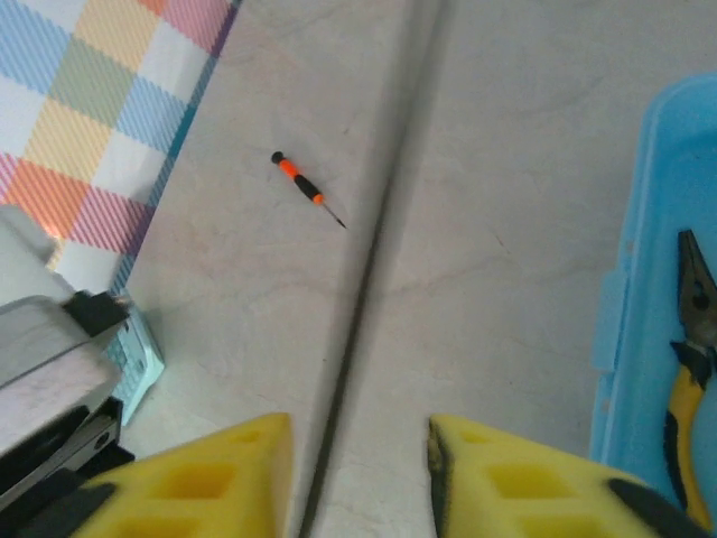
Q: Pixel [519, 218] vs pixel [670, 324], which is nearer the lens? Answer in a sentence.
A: That's pixel [670, 324].
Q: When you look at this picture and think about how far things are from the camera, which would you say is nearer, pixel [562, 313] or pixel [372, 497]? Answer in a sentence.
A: The closer one is pixel [562, 313].
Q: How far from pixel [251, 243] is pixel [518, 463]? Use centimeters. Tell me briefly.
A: About 46.4 cm apart.
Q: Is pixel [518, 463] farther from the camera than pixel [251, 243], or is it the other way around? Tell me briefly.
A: pixel [251, 243]
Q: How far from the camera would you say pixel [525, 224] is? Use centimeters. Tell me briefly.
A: Around 32.8 cm.
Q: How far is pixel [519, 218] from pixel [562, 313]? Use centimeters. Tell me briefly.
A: ~7.8 cm
